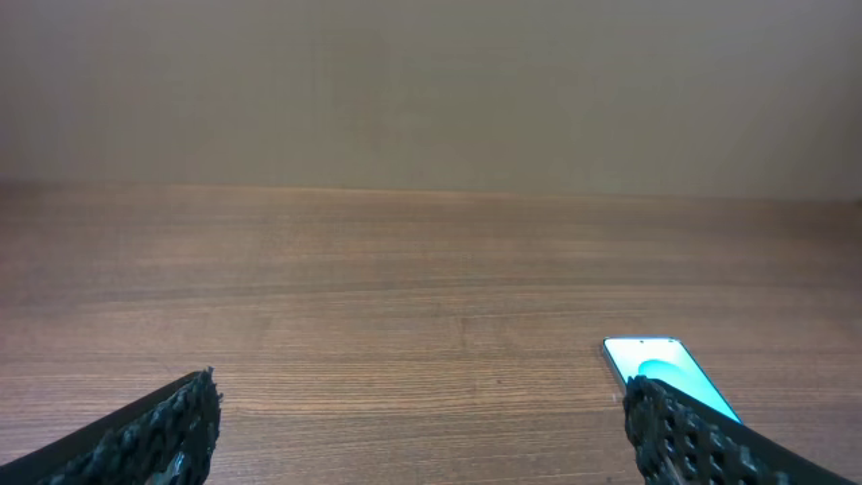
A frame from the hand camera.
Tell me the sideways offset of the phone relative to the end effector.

181 millimetres to the right

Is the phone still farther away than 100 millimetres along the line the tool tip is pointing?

yes

